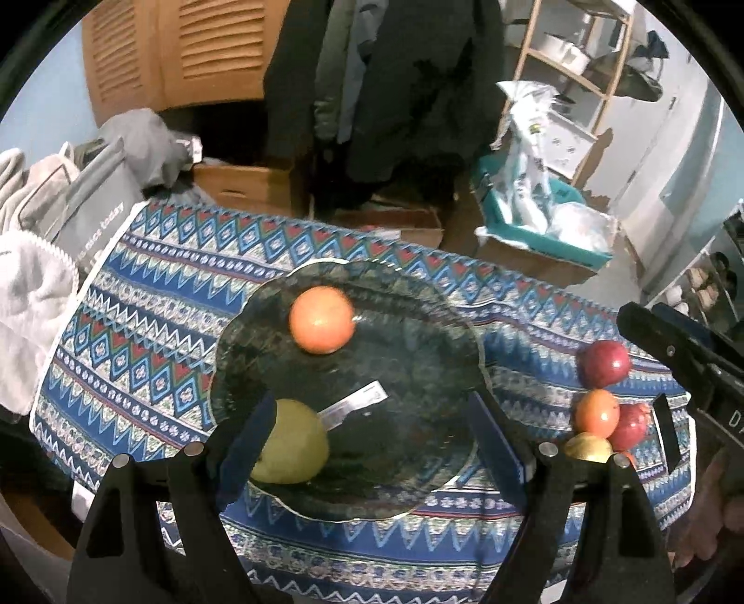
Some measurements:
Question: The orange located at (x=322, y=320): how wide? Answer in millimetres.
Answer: Best guess: 61 millimetres.

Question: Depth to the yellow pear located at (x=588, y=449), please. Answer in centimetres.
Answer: Roughly 20.0 centimetres from the viewpoint.

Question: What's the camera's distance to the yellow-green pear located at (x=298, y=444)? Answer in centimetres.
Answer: Looks like 18.6 centimetres.

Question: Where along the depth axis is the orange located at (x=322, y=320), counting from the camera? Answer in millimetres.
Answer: 253 millimetres or so.

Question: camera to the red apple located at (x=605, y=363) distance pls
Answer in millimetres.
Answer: The depth is 265 millimetres.

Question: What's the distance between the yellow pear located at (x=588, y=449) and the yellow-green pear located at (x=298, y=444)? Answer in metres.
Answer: Approximately 0.277 metres.

